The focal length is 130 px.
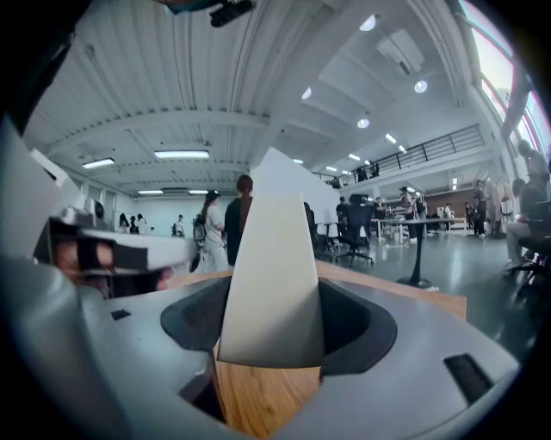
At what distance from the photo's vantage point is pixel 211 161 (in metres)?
3.128

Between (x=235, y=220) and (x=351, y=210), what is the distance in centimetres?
167.1

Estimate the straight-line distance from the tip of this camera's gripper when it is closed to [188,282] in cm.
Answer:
70.8

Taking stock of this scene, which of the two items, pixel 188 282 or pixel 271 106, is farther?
pixel 271 106

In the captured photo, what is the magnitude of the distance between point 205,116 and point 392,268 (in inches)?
145.15

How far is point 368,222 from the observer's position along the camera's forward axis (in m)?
1.831

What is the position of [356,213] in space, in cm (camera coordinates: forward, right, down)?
(181.8, 123.7, -5.4)

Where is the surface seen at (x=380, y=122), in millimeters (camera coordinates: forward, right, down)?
(4033, 4612, -4195)

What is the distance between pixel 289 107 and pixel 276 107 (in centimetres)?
21.4

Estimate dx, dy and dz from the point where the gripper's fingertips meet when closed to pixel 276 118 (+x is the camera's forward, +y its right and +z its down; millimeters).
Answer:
(1553, 10, -1528)

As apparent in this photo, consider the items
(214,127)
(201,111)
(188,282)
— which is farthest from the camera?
(214,127)

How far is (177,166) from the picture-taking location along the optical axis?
9.670 ft

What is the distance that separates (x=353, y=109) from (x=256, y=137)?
5240 mm

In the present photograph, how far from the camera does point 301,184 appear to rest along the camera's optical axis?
14.750ft

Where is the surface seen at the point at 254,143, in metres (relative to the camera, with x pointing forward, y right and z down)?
(2.552, -0.477, -1.595)

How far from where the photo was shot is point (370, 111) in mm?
4150

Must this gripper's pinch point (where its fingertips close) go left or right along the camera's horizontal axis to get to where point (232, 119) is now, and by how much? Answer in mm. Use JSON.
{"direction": "left", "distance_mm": 678}

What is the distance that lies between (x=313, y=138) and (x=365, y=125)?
2957mm

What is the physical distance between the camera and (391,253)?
219.9 cm

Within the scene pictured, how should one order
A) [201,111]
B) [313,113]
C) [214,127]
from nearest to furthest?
[201,111]
[214,127]
[313,113]

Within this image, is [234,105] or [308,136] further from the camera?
[308,136]

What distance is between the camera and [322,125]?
5.445 metres

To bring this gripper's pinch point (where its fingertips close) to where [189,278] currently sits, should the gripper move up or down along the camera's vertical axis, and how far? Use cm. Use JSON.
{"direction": "down", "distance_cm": 29.7}

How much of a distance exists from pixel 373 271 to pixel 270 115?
9.360 ft

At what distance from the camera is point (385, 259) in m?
1.959

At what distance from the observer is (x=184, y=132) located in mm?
1892

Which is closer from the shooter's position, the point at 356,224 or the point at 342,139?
the point at 356,224
